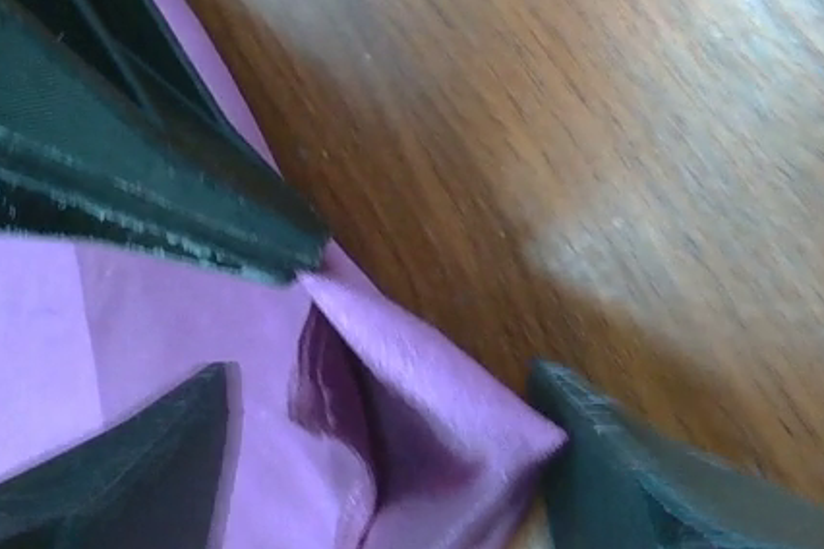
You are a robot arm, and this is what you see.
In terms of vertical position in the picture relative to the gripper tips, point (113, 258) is further up.
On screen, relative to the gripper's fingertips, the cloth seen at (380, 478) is lower.
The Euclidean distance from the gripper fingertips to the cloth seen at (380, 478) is 3.4cm.
